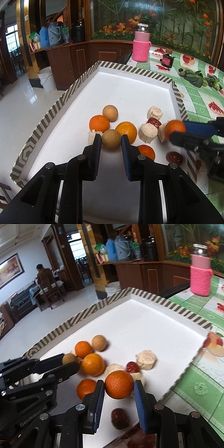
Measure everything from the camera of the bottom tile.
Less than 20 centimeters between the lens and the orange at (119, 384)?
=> yes
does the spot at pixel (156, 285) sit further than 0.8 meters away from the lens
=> yes
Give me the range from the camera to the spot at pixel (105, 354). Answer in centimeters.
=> 20.9 centimeters
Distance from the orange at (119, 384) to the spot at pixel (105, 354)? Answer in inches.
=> 4.0 inches
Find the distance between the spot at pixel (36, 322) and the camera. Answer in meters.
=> 2.524 meters
